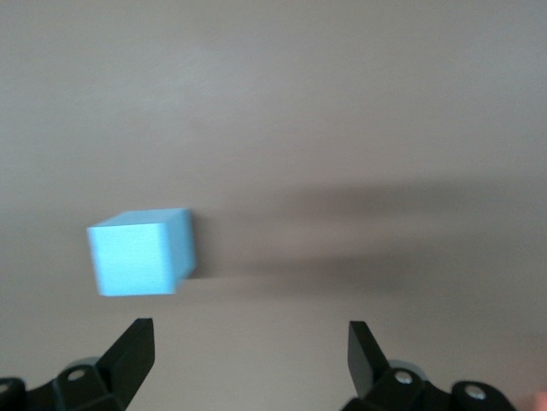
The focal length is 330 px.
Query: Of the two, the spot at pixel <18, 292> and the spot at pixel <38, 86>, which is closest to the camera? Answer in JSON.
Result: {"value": "spot at pixel <38, 86>"}
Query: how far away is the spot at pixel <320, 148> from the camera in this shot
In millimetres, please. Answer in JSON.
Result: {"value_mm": 297}
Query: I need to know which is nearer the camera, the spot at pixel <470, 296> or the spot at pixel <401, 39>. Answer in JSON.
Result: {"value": "spot at pixel <401, 39>"}
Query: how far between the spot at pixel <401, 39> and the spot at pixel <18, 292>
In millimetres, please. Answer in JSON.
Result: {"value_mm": 443}
